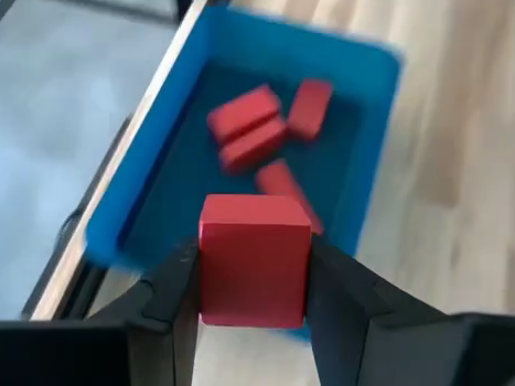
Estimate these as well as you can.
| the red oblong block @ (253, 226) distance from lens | 9.2 centimeters |
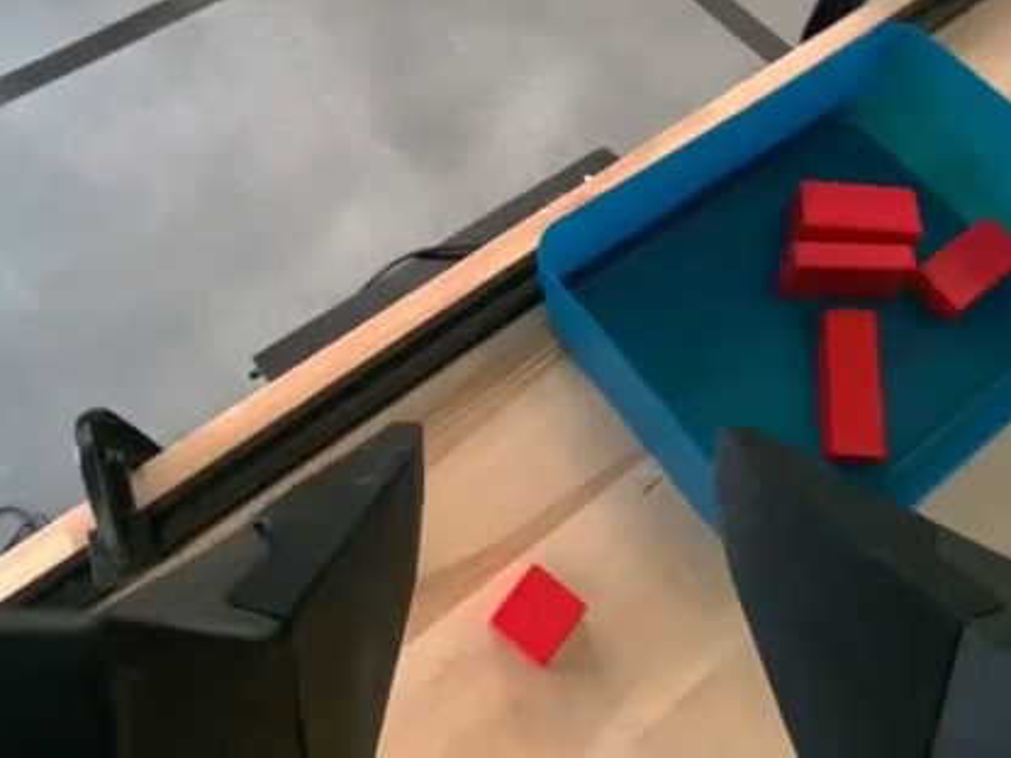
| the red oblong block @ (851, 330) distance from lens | 39.0 centimeters |
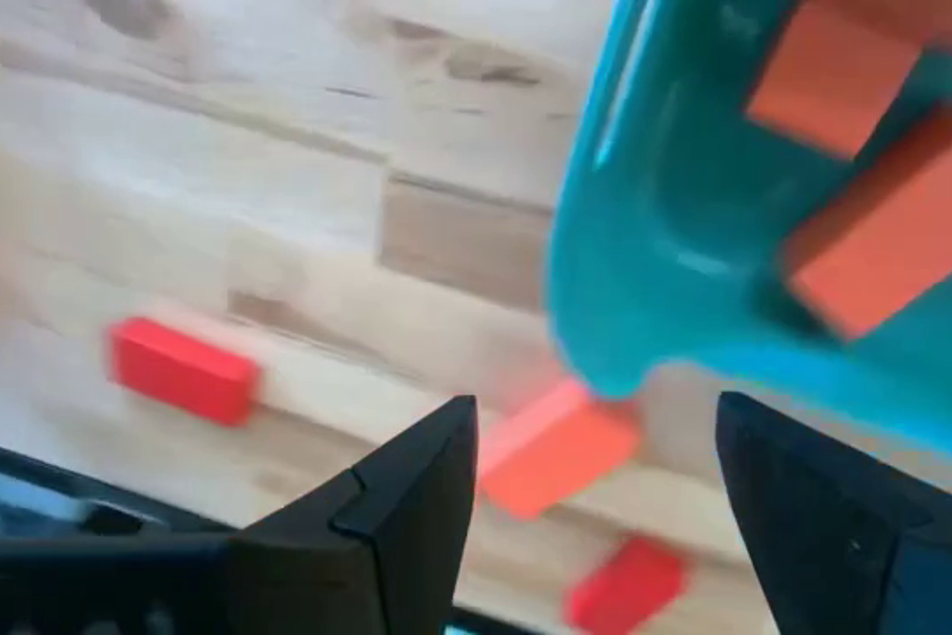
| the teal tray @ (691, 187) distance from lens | 18.7 centimeters |
